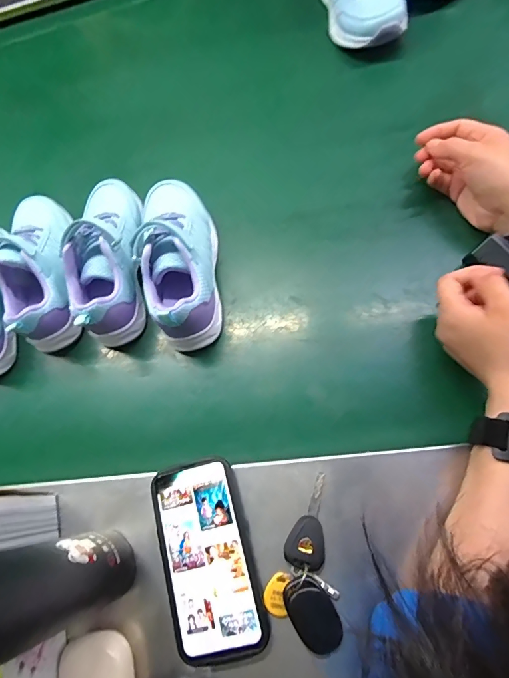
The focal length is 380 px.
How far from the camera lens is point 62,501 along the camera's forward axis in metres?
0.36

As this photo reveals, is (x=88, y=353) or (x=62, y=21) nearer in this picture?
(x=88, y=353)

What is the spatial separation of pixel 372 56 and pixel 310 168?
0.17 metres

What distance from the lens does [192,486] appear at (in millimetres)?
339

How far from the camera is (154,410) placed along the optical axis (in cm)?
40.8

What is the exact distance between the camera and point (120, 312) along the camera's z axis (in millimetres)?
402

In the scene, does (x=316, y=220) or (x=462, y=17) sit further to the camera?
(x=462, y=17)

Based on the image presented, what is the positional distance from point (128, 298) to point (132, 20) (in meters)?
0.49

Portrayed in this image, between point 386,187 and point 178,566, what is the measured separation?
466 millimetres

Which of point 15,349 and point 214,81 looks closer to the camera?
point 15,349

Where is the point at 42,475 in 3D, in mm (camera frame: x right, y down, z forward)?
(-221, 143, 368)

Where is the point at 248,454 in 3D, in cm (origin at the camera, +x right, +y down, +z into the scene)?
(-0.6, 11.5, 36.3)

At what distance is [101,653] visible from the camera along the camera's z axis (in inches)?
11.11

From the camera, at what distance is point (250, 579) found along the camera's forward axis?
12.01 inches

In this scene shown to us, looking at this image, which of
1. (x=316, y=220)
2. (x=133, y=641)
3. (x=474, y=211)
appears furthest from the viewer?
(x=316, y=220)

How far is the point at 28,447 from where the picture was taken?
38.8 centimetres

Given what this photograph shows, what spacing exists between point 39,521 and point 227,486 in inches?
6.98

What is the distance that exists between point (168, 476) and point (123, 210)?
309 millimetres

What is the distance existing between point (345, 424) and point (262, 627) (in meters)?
0.19

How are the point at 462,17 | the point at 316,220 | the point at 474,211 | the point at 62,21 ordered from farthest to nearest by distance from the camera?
the point at 62,21, the point at 462,17, the point at 316,220, the point at 474,211

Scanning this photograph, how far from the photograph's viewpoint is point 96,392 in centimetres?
42.6

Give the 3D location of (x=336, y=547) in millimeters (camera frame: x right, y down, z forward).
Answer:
(72, 184, 320)

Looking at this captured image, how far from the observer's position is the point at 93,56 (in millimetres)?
624
